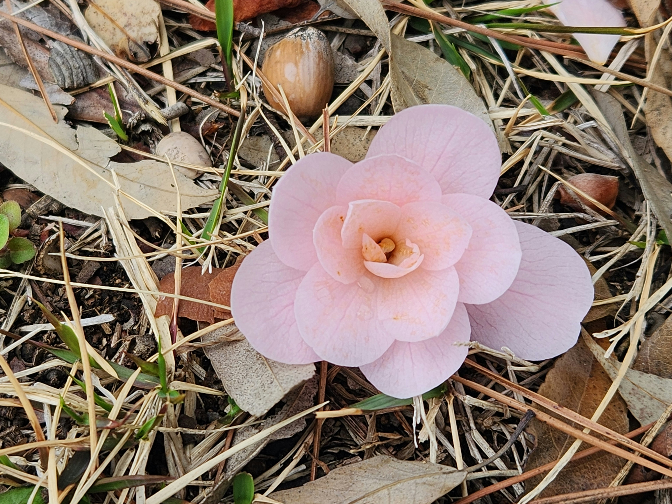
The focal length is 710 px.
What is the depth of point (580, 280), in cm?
13.6
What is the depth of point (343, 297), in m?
0.13
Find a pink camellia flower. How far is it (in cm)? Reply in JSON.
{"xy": [406, 261], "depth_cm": 13.4}
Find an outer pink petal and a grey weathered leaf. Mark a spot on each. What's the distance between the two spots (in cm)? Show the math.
Outer pink petal: pixel (444, 146), depth ≈ 13.3 cm
Grey weathered leaf: pixel (252, 372), depth ≈ 14.4 cm
Offset across the image ≈ 5.8 cm
Depth offset = 14.4 - 13.3 = 1.1 cm
Total distance = √(offset across the image² + depth offset²) = √(5.8² + 1.1²) = 5.9 cm
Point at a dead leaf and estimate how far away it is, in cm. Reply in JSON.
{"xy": [583, 400], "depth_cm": 14.9}
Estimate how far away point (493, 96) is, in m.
0.17
